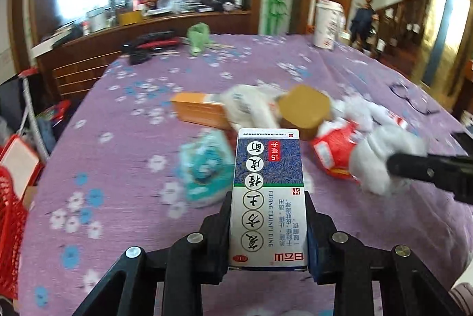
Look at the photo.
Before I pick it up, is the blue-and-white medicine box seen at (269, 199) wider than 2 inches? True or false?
false
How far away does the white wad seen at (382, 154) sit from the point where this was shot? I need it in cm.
around 14.6 centimeters
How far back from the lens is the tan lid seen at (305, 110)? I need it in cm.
around 26.6 centimeters
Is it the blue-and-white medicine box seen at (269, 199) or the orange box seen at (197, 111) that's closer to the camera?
the blue-and-white medicine box
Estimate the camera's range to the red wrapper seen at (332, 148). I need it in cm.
around 24.5 centimeters
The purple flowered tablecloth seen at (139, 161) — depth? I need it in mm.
around 220 millimeters
